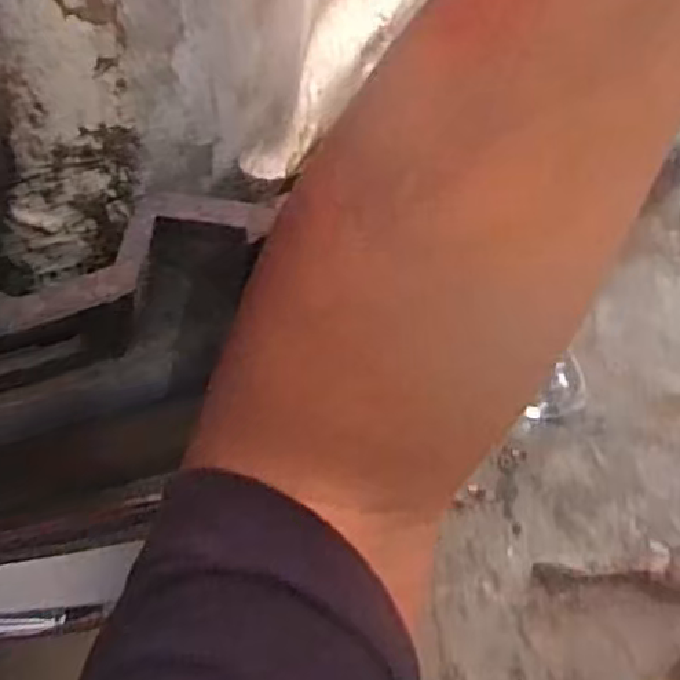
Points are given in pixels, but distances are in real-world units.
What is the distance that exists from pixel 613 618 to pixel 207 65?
2.852ft

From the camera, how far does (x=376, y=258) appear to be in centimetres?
23.5

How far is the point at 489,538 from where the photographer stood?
3.336ft

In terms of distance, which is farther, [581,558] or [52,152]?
[581,558]

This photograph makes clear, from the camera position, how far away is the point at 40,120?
0.282m

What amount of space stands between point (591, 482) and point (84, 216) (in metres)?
0.840

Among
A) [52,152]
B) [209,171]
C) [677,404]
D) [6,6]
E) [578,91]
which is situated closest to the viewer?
[578,91]

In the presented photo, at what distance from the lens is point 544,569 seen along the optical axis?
1.013 meters

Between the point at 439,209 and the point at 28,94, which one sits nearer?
the point at 439,209

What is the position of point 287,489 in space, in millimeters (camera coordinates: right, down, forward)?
(-15, 40, 254)

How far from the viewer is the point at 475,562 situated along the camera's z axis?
3.301 feet

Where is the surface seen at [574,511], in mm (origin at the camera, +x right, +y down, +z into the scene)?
(248, 182, 1041)

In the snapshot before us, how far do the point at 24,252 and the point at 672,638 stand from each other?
0.870 m

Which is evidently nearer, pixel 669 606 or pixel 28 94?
pixel 28 94

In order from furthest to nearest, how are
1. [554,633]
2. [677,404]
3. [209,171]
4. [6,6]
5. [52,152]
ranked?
[677,404] → [554,633] → [209,171] → [52,152] → [6,6]

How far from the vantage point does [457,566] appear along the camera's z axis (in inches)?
39.43

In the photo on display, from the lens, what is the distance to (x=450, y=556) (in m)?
1.006

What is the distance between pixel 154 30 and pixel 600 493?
890mm

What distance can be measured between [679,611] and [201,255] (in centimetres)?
85.2

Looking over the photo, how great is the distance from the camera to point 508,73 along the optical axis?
220 mm

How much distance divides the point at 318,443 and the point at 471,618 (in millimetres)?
785

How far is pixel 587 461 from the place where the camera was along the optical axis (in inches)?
41.67

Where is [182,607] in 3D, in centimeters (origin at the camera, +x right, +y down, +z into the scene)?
(-4.2, 7.0, 24.4)
